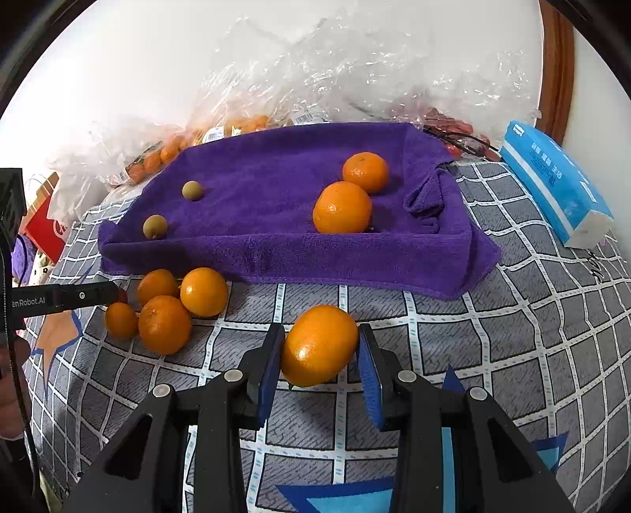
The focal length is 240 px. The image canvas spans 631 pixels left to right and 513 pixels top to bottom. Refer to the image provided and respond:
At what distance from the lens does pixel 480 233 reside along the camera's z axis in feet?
0.519

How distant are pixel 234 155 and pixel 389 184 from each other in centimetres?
21.0

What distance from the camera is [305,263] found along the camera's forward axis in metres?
0.152

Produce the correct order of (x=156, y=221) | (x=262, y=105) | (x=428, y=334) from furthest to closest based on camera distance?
(x=262, y=105) → (x=156, y=221) → (x=428, y=334)

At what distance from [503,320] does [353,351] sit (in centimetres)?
10.3

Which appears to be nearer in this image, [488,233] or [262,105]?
[488,233]

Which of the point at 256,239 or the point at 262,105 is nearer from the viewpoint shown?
the point at 256,239

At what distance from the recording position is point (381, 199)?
0.205 m

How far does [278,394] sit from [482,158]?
1.089 feet

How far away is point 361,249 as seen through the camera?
0.140 metres

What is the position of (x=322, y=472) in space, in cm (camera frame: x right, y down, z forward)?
(0.1, 10.3, 9.0)

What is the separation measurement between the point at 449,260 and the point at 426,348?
5.4 centimetres

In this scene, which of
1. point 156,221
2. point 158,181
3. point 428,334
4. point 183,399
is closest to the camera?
point 183,399

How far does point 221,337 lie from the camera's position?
14.6 centimetres

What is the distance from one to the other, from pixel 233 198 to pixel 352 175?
0.127 metres

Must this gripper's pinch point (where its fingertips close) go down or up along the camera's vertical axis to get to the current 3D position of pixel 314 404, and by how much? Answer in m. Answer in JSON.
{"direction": "down", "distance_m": 0.036}

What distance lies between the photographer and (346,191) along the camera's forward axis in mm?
159

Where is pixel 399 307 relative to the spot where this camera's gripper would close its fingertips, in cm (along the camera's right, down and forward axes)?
(4.7, -1.2, 1.3)

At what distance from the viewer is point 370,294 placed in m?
0.152

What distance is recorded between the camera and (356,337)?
4.33 inches

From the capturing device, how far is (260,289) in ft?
0.549

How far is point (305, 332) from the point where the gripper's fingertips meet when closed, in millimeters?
27

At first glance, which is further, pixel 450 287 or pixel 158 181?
pixel 158 181

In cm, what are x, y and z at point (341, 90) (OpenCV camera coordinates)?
(2.6, -22.3, 24.4)

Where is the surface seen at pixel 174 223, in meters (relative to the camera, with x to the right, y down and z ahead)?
(-0.159, -0.049, 0.228)

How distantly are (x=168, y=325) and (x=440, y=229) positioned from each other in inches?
7.84

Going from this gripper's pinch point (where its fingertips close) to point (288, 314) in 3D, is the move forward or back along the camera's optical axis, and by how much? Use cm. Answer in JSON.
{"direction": "forward", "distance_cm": 2.5}
